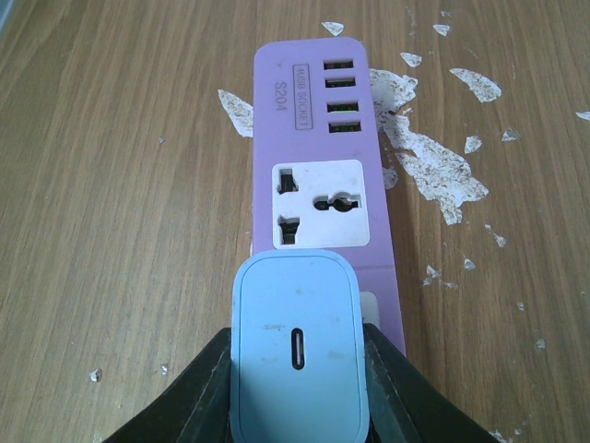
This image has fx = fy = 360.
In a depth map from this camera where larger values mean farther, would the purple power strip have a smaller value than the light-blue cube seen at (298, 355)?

no

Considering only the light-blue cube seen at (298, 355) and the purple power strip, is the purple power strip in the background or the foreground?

the background

